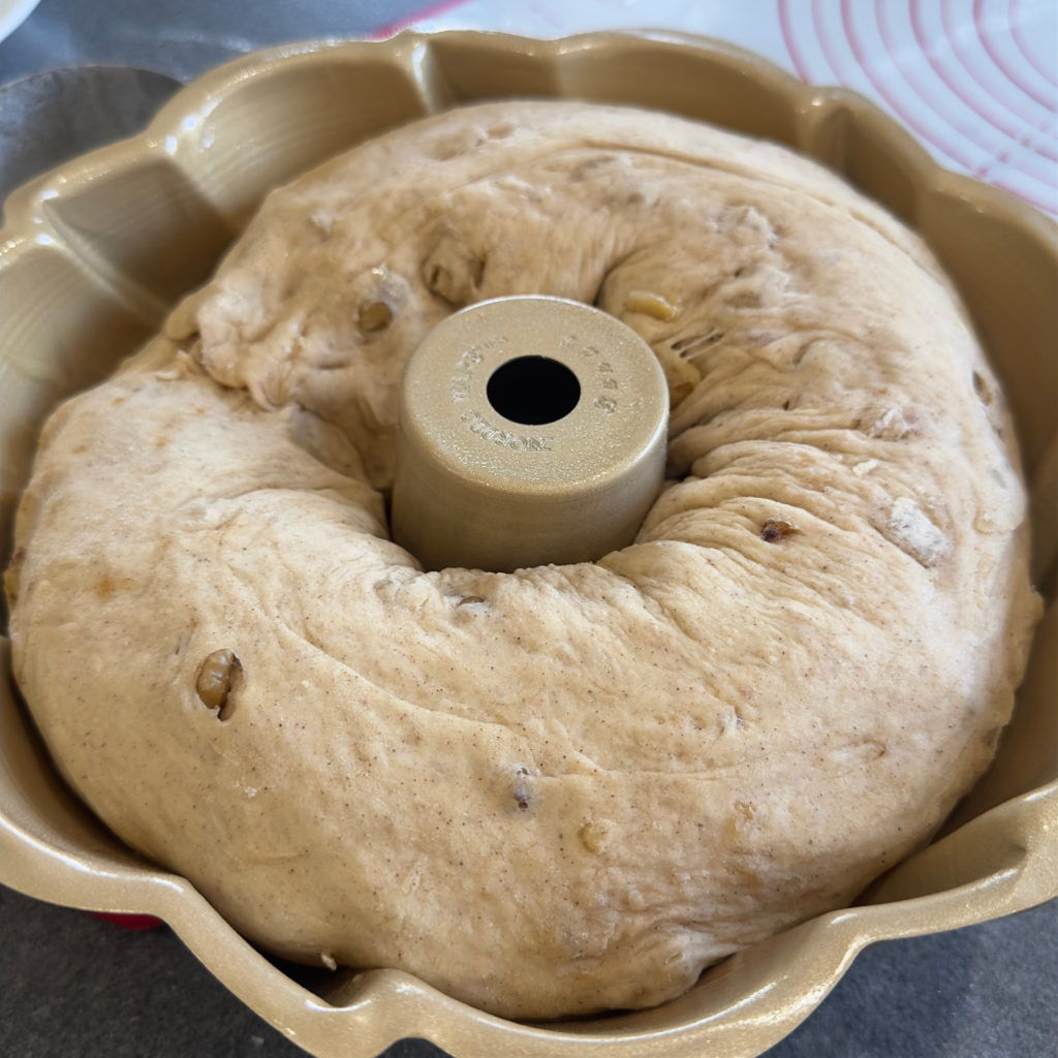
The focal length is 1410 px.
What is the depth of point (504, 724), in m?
0.274
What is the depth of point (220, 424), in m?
0.324
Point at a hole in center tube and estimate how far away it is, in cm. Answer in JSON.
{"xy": [533, 391], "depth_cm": 31.8}
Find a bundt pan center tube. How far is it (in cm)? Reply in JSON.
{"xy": [528, 436], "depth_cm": 29.9}
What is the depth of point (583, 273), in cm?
34.2
